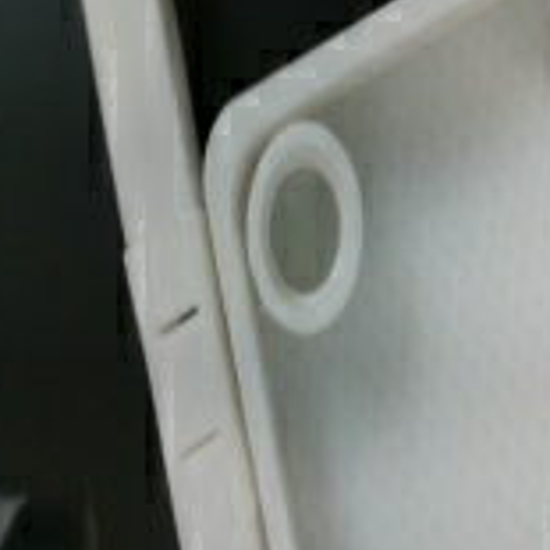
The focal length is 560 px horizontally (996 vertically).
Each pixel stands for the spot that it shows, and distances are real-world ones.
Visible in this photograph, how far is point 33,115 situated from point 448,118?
0.455 feet

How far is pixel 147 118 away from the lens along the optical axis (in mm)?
160

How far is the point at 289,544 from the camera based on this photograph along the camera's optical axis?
0.532 ft

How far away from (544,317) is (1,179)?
182mm

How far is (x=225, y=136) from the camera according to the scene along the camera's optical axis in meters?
0.16

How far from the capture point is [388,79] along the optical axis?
18.4 centimetres

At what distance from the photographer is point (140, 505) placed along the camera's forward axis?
0.19 m

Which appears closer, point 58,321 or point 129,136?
point 129,136

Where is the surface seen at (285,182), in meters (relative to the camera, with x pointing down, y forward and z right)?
(-0.017, 0.183, 0.004)

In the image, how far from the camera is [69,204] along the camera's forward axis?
0.624ft

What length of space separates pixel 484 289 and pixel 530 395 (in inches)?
0.97

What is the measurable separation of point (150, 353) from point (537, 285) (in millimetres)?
124

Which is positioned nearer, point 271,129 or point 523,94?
point 271,129

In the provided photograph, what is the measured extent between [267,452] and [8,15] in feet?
0.40

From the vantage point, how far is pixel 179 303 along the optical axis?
16.1 cm

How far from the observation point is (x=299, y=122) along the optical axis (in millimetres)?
164

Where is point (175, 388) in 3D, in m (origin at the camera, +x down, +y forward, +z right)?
(0.018, 0.161, -0.028)

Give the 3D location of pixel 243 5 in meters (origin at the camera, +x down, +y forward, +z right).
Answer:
(-0.051, 0.187, -0.011)

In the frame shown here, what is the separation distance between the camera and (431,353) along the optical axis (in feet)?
0.61

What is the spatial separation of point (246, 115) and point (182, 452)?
0.187ft

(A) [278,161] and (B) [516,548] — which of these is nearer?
(A) [278,161]
